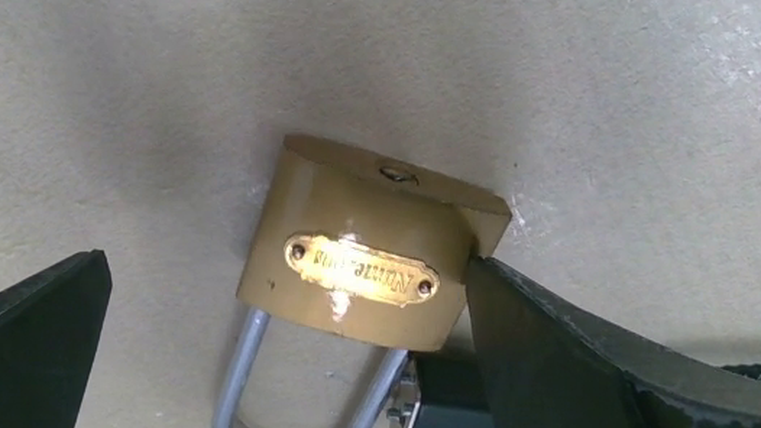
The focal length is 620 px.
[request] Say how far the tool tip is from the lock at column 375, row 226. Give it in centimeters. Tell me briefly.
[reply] The distance from the fingertips to the lock at column 375, row 226 is 2.6 cm.
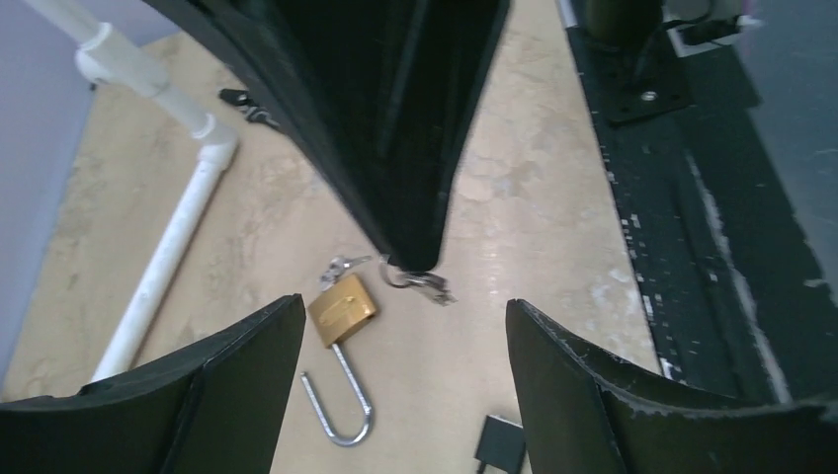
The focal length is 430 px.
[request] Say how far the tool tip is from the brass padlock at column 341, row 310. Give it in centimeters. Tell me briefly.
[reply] The distance from the fingertips to the brass padlock at column 341, row 310 is 24.0 cm.
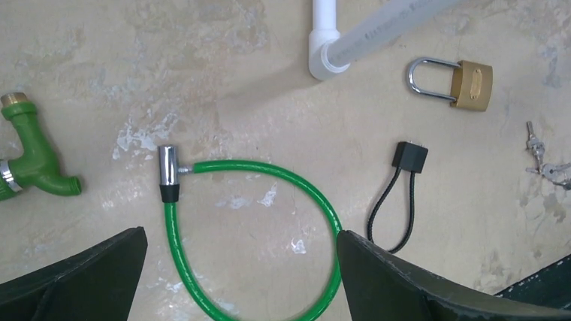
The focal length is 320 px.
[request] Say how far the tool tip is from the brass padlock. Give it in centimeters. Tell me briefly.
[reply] The distance from the fingertips to the brass padlock is 39.6 cm.
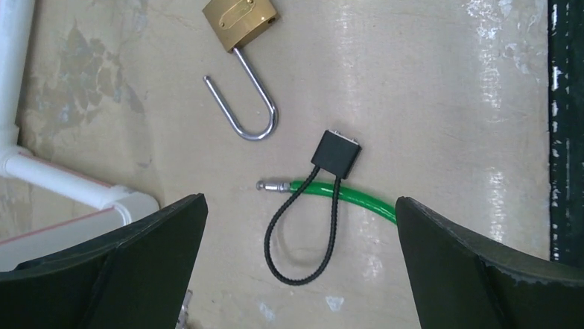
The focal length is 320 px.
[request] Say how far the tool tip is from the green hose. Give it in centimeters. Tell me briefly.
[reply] The distance from the fingertips to the green hose is 13.3 cm.
